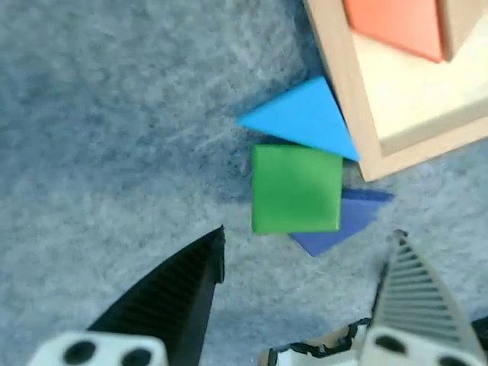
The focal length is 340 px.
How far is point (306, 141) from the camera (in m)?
0.131
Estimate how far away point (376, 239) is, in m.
0.172
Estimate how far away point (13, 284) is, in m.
0.184
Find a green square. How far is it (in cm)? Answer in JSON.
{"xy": [295, 189], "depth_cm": 13.8}
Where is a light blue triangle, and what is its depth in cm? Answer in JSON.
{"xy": [303, 119], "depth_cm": 12.6}
